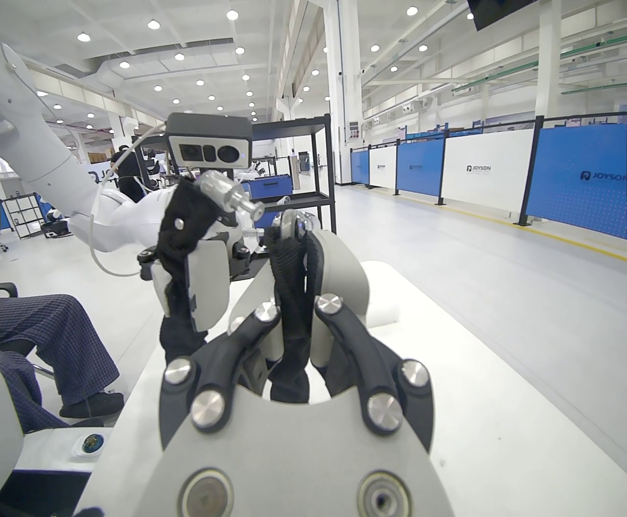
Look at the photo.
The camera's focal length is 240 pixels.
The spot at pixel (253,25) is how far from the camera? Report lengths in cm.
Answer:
Depth: 388.1 cm.
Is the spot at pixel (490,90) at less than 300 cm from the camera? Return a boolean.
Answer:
False
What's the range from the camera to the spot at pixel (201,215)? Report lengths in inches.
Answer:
5.1 in or so.
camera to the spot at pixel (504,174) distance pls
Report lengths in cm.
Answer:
About 270.7 cm from the camera.
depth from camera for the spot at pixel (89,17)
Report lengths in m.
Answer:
I'd estimate 2.945 m.
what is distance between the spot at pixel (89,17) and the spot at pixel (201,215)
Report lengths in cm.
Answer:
I get 535.5 cm.
